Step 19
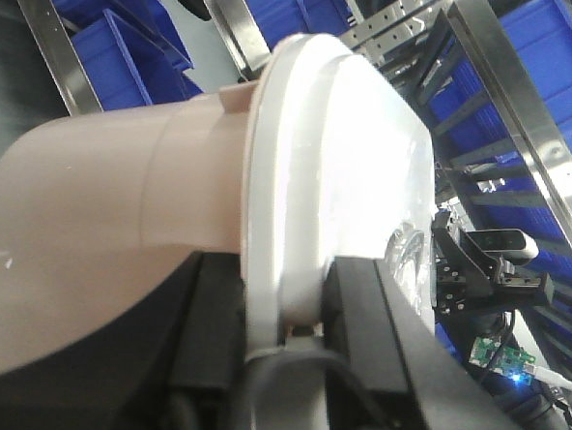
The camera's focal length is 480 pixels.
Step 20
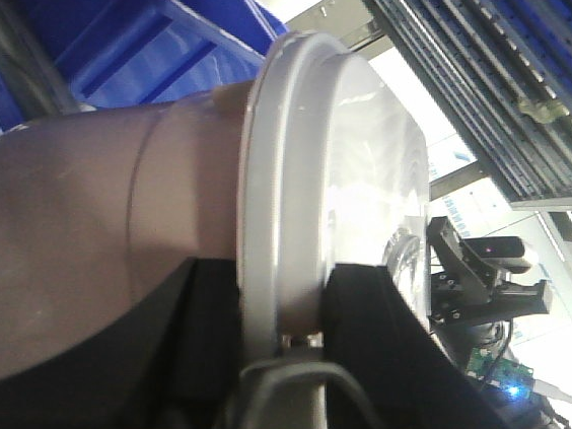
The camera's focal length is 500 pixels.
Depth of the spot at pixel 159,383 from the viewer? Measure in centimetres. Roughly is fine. Looking through the camera, the spot at pixel 159,383 is about 8 centimetres away.
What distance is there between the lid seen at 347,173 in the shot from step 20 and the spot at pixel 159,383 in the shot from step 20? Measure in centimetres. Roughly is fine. Taking depth into account, the lid seen at 347,173 in the shot from step 20 and the spot at pixel 159,383 in the shot from step 20 are 7 centimetres apart.
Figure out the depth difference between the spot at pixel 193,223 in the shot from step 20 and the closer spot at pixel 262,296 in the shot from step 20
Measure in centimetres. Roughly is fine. Along the depth axis, the spot at pixel 193,223 in the shot from step 20 lies beyond the spot at pixel 262,296 in the shot from step 20 by 3 centimetres.
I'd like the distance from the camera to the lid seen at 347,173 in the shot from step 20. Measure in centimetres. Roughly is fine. The camera is separated from the lid seen at 347,173 in the shot from step 20 by 13 centimetres.
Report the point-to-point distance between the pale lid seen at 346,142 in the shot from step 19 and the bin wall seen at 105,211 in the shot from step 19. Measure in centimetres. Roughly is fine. The pale lid seen at 346,142 in the shot from step 19 and the bin wall seen at 105,211 in the shot from step 19 are 6 centimetres apart.
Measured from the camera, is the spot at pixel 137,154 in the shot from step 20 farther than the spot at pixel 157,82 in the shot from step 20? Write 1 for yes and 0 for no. 0
